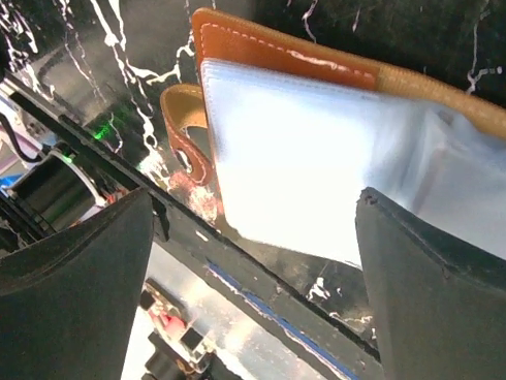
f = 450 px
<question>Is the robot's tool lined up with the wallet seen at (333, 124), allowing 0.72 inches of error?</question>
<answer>nope</answer>
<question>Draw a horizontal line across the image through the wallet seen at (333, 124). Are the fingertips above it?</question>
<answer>nope</answer>
